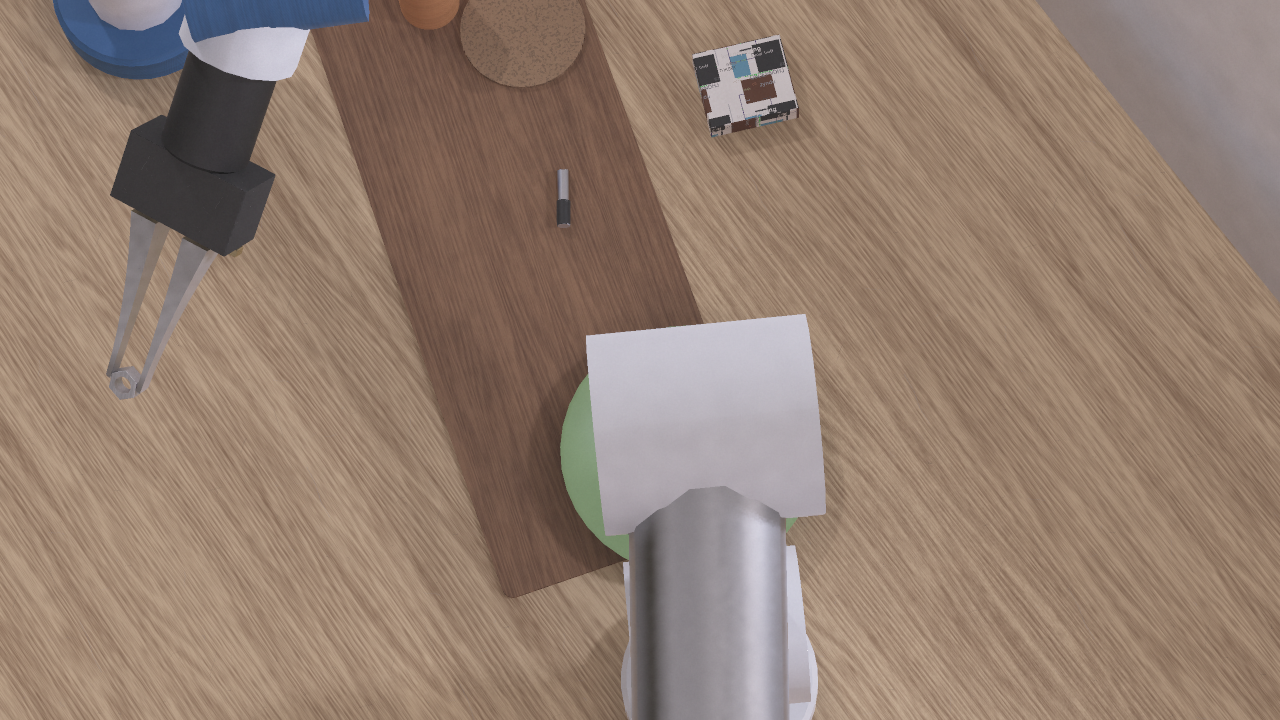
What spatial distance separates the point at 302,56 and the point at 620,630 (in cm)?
51.6

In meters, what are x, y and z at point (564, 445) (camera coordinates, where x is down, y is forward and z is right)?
(0.063, 2.607, -0.055)

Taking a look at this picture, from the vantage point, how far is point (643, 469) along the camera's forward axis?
1.832 meters

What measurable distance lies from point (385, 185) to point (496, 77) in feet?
0.392

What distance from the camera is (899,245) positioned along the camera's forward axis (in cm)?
267.0

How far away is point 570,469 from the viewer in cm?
260.3

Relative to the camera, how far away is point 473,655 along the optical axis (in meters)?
2.588

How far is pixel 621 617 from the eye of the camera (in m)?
2.593

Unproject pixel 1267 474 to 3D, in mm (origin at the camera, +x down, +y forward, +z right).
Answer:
(84, 2608, 461)

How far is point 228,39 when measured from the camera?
2.205 metres

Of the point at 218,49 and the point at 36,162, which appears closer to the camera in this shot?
the point at 218,49

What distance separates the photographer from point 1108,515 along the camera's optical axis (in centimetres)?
260.3

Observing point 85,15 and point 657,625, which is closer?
point 657,625

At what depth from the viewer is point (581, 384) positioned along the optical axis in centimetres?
262.0

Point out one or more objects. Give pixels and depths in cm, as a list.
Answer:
- nut [119,386]: 236.1 cm
- box [745,85]: 269.1 cm

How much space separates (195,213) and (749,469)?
0.575 m

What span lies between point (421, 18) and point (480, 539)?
1.338ft

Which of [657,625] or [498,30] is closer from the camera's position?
[657,625]
